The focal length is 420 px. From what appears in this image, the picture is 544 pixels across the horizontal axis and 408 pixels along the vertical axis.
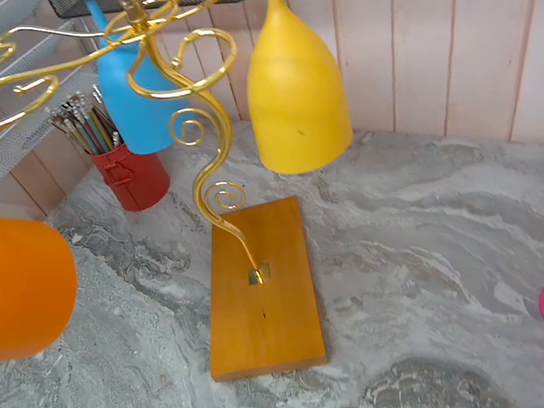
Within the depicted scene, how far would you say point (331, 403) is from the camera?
40.2 centimetres

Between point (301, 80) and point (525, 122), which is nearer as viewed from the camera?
point (301, 80)

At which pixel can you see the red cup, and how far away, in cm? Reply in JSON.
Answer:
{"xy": [131, 180], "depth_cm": 60.7}

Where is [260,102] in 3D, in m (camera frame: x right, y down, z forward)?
(-0.011, -0.075, 0.325)

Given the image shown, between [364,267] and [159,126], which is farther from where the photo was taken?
[364,267]

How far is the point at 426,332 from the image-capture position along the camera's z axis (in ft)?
1.398

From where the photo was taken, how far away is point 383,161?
59.2 centimetres

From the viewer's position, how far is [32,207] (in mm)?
743

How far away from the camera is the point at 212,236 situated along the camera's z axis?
579mm

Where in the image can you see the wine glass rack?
(266,289)

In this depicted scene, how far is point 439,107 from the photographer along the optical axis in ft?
1.973

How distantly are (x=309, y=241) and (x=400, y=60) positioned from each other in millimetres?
265

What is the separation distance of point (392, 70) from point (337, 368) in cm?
38.4

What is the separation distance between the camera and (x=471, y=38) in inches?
20.67

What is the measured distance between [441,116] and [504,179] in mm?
125

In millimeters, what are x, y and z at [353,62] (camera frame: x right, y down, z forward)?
(114, -192, 610)

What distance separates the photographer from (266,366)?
417 millimetres

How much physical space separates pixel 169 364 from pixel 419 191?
1.192 feet

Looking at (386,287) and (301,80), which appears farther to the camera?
(386,287)
